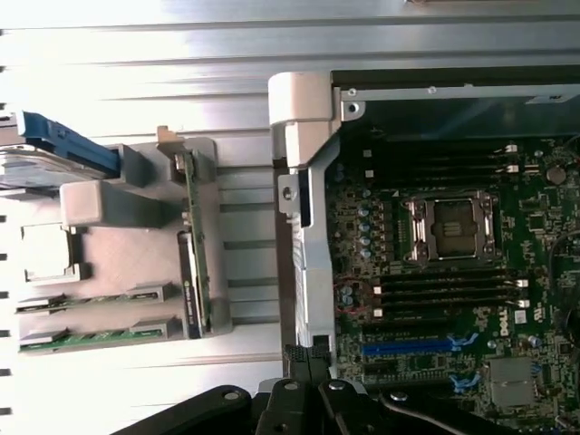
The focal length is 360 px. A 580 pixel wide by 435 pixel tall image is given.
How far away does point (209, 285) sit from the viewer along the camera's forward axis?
1.215ft

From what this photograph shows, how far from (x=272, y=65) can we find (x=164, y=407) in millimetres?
381

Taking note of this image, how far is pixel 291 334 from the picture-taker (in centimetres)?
36.0

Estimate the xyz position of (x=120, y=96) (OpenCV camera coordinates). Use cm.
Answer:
(-18.3, -13.5, 38.2)

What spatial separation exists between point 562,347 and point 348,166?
0.953 ft

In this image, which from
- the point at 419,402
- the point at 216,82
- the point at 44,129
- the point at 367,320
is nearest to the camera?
the point at 419,402

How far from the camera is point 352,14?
0.391 meters

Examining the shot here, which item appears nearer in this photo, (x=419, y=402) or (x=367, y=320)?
(x=419, y=402)

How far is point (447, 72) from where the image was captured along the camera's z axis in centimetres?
22.1

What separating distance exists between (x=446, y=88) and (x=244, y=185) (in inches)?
8.72

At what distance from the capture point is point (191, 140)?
38.1 cm

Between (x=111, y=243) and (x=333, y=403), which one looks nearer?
(x=333, y=403)

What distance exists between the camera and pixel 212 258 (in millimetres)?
373

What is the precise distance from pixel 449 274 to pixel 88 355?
38.4 cm

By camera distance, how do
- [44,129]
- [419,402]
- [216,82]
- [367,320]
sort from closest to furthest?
1. [419,402]
2. [44,129]
3. [367,320]
4. [216,82]

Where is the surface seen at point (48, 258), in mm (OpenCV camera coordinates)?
(-240, 37, 351)

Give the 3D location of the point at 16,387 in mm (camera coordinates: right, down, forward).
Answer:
(-283, 172, 366)

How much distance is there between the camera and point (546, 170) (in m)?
0.369

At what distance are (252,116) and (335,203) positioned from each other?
13.0cm

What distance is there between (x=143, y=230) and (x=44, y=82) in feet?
0.645

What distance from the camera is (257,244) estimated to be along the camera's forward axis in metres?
0.378

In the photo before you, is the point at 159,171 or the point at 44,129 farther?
the point at 159,171

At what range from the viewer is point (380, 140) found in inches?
14.05
